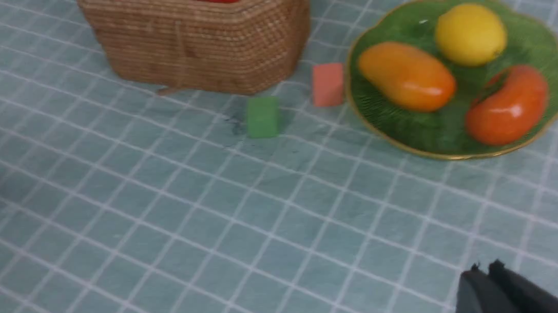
With respect to the orange-red persimmon, the wicker basket at (x=198, y=45) is positioned to the left in the frame.
Along the image's vertical axis, the yellow lemon is displaced from the orange-red persimmon in this direction: up.
The yellow lemon is the target; the vertical direction the salmon-orange cube at (x=328, y=84) needs to travel in the image is up.
To reach the orange-red persimmon, the green cube at (x=263, y=117) would have to move horizontally in the image, toward the right.
For the salmon-orange cube at (x=328, y=84) to get to the wicker basket at (x=198, y=45), it must be dragged across the image to the left.
In camera directions, the orange-red persimmon at (x=506, y=104) must be moved to the orange-yellow mango at (x=406, y=77) by 9.1 centimeters to the left, 4.1 centimeters up and 5.1 centimeters forward.
Vertical direction of the wicker basket at (x=198, y=45) from the green cube at (x=263, y=117) in the frame: up
To place the yellow lemon at the green cube at (x=263, y=117), the robot would have to move it horizontally to the left in the image.
